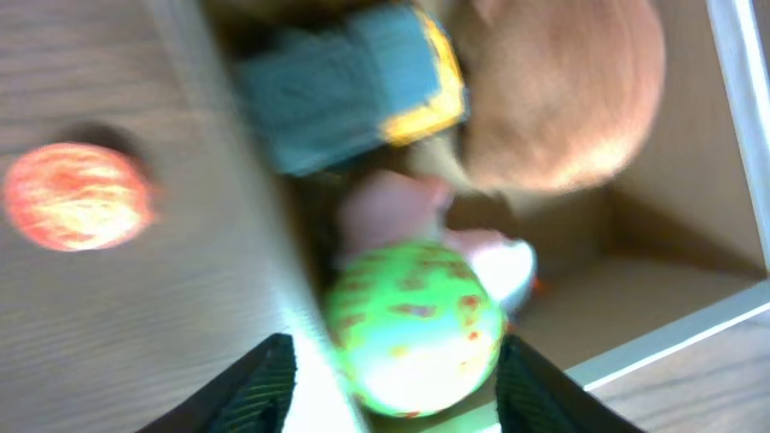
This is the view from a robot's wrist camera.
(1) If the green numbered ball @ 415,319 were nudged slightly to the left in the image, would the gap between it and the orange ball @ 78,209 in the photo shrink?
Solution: yes
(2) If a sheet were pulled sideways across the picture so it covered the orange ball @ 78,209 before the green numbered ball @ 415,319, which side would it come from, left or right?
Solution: left
